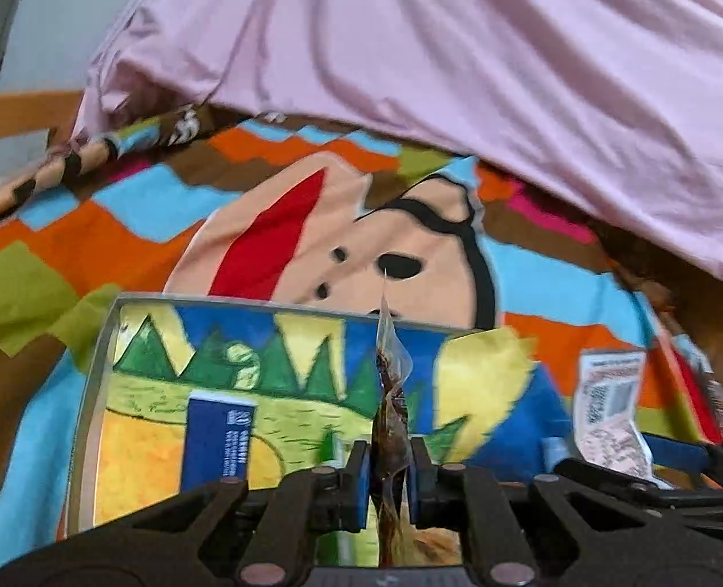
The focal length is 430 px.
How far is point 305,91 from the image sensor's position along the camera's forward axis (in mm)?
573

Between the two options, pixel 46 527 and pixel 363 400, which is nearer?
pixel 46 527

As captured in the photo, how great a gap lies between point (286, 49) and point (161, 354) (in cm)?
53.8

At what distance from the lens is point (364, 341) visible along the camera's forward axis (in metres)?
0.34

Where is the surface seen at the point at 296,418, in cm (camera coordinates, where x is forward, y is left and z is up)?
(27.4, 4.4, -8.3)

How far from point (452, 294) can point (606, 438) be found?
233mm

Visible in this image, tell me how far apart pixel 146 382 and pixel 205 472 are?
0.254 feet

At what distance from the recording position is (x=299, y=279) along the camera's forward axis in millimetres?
342

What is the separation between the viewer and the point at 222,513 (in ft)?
0.24

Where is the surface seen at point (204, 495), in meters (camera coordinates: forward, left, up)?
(0.082, 0.036, -0.043)

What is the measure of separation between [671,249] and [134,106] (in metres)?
0.80

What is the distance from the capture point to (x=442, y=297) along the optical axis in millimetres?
394

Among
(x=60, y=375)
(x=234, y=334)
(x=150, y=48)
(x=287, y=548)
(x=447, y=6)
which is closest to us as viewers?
(x=287, y=548)

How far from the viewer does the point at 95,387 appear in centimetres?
21.0

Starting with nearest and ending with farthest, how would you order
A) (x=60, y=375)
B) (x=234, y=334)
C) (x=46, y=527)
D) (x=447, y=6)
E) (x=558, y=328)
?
(x=46, y=527) < (x=60, y=375) < (x=234, y=334) < (x=558, y=328) < (x=447, y=6)

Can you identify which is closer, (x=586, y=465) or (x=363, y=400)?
(x=586, y=465)

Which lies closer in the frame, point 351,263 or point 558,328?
point 351,263

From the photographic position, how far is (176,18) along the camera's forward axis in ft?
1.63

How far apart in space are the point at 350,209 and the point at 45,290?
0.28 m

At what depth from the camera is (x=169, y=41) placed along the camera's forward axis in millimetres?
490

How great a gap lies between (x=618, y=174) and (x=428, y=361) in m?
0.40

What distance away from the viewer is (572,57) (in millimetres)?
483

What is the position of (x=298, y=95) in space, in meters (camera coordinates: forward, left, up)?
(0.572, 0.094, 0.293)
